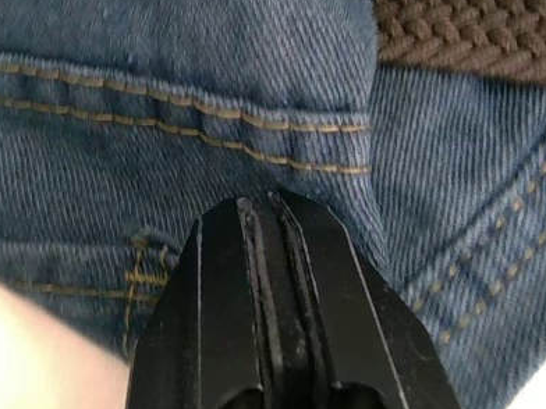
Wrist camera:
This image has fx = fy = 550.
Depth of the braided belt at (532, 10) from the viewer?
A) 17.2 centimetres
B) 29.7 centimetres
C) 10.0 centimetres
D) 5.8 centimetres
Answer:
C) 10.0 centimetres
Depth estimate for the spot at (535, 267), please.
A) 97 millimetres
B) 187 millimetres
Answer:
A) 97 millimetres
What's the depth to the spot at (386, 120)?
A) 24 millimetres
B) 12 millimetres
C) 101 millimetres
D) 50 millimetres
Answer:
C) 101 millimetres
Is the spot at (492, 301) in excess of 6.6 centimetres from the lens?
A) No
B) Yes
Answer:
B) Yes
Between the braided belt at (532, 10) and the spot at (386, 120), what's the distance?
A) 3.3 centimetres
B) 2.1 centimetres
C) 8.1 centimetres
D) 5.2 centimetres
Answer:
A) 3.3 centimetres
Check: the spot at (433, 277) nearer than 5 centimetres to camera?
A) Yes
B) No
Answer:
B) No
